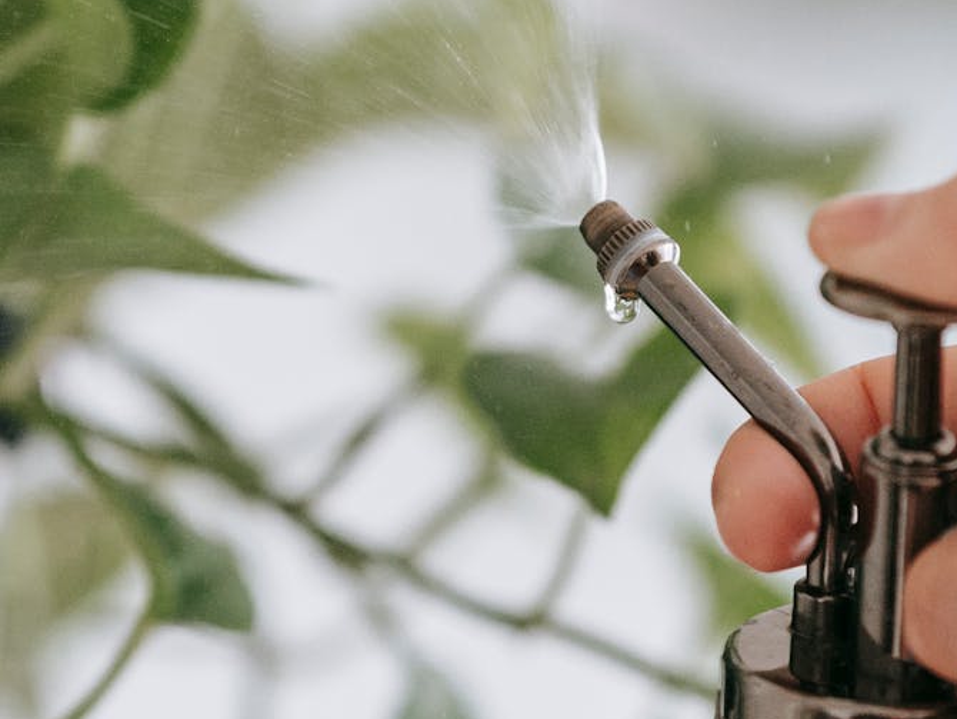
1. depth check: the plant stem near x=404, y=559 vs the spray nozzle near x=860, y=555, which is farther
The plant stem
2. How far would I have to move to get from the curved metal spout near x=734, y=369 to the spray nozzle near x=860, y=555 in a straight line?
About 2.5 cm
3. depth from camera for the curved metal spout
About 33.4 cm
